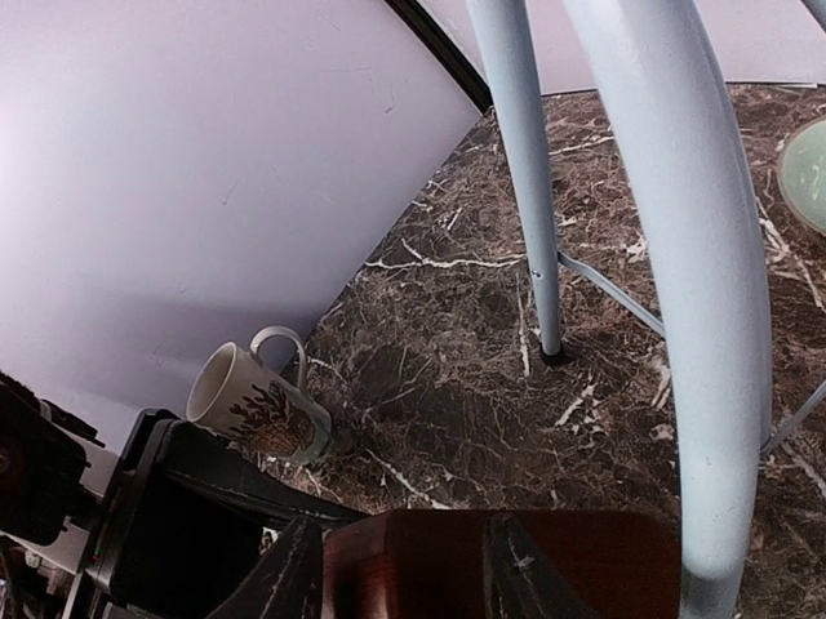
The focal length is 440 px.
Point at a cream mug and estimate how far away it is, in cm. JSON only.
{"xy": [241, 400], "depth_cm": 39.4}
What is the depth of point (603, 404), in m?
0.28
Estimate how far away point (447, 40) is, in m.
0.64
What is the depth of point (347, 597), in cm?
8.9
